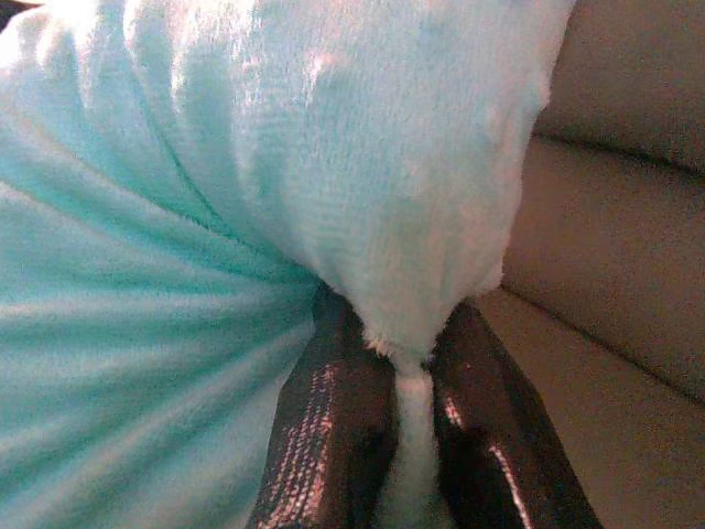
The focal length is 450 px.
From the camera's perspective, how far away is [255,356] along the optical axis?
0.318 feet

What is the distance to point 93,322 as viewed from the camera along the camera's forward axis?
9.1 centimetres

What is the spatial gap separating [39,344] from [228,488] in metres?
0.048

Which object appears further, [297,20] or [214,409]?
[214,409]

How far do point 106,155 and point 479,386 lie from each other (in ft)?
0.294

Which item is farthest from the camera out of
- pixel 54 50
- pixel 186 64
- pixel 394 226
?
pixel 54 50

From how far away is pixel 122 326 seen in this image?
9.1 cm

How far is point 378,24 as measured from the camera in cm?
6.5

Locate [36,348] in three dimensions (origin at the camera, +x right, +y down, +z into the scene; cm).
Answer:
(-6.4, 1.8, 8.9)

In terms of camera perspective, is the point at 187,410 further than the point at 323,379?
Yes

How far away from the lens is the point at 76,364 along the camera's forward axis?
8.9cm

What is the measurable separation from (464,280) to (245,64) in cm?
5.0

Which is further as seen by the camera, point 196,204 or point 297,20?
point 196,204

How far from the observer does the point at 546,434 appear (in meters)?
0.062

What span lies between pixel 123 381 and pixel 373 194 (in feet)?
0.213

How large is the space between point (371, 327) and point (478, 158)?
2.9cm

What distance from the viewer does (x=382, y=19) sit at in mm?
65

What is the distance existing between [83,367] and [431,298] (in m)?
0.071

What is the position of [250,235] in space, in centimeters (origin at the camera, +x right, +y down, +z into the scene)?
(-2.0, -0.5, 8.8)

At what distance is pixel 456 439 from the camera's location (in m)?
0.062

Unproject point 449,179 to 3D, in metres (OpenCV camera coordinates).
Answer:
(0.013, -0.011, 0.062)

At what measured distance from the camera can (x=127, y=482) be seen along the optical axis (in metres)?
0.083

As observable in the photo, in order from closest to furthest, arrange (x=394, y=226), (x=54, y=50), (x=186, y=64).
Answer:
(x=394, y=226), (x=186, y=64), (x=54, y=50)
